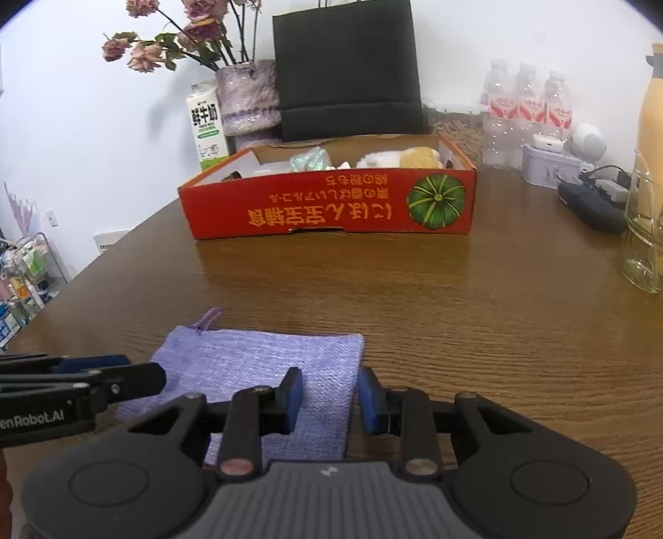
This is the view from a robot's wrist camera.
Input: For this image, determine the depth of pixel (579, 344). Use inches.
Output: 6.5
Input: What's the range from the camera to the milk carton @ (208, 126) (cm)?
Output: 58.9
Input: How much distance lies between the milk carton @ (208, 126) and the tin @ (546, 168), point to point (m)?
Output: 0.657
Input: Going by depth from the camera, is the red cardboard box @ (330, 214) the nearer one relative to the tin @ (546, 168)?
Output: yes
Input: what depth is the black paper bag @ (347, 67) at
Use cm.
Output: 45.4
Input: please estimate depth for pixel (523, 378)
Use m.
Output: 0.153
